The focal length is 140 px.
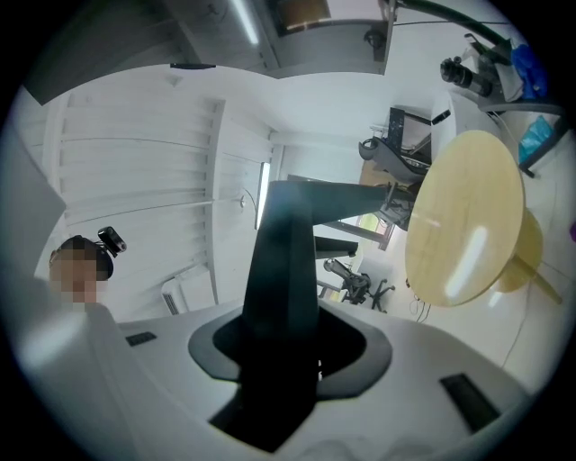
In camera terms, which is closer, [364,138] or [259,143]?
[364,138]

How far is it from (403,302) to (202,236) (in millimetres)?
2758

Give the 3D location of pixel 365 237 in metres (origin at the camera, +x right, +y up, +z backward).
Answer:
(1.568, -0.196, -2.573)

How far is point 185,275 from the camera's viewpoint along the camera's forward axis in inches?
58.93

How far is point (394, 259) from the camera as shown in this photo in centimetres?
182.9

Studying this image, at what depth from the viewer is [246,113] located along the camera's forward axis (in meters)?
1.623

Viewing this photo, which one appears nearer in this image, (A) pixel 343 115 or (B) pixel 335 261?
(A) pixel 343 115

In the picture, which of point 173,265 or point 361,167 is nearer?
point 173,265

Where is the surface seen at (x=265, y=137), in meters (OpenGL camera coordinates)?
(-0.476, 1.733, -2.283)

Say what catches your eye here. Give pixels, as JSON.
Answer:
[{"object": "dark slab", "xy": [288, 271]}]

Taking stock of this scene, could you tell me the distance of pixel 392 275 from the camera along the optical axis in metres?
1.685

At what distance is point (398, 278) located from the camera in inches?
58.79

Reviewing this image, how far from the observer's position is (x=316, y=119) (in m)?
1.495

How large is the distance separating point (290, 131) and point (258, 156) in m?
0.736

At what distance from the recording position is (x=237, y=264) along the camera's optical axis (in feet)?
9.022

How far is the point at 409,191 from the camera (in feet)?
2.730

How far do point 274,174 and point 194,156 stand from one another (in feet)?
5.420

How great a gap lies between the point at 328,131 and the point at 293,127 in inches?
22.54
